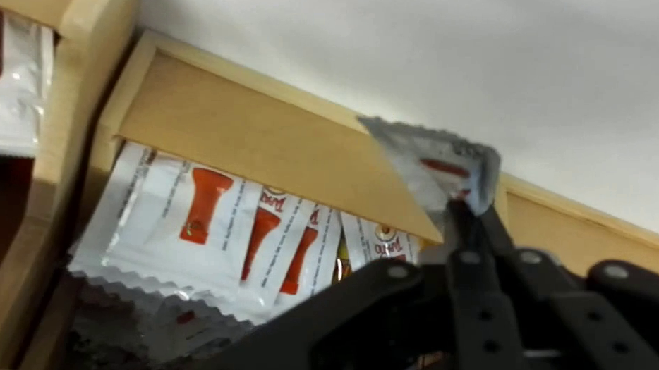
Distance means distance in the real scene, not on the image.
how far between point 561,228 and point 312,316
roughly 18.9 cm
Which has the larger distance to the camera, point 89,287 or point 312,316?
point 89,287
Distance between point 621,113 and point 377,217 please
roughly 11.3 cm
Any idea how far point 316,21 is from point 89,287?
roughly 13.6 cm
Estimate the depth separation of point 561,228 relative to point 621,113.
roughly 4.1 cm
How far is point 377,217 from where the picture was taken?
roughly 20.8 cm
